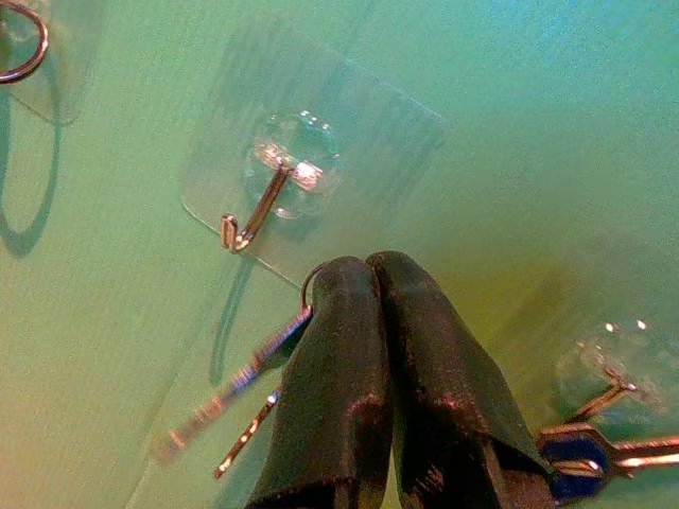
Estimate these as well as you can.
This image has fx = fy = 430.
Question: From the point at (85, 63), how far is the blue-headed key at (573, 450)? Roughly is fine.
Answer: around 6 inches

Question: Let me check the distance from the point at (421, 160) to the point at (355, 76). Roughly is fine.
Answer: around 1 inch

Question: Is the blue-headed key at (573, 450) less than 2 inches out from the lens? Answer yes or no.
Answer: no

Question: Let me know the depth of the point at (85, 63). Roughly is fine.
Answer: around 5 inches

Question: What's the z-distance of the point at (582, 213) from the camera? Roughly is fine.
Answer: around 4 inches

